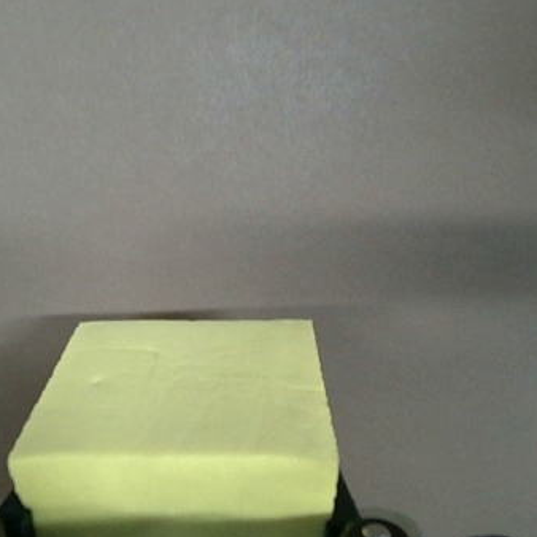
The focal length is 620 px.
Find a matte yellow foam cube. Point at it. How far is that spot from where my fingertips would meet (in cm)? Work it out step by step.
Where the fingertips would meet: at (190, 490), depth: about 16.4 cm
Matte yellow foam cube: at (172, 461), depth: about 11.5 cm
Forward = object depth - fingertip depth = 11.5 - 16.4 = -4.9 cm
Right of the fingertips: about 0.0 cm
Down from the fingertips: about -2.4 cm
Distance = sqrt(forward^2 + right^2 + down^2) = sqrt((-4.9)^2 + 0.0^2 + (-2.4)^2) = 5.5 cm
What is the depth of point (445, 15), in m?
0.22
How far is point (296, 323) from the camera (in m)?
0.17
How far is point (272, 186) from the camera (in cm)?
21.2
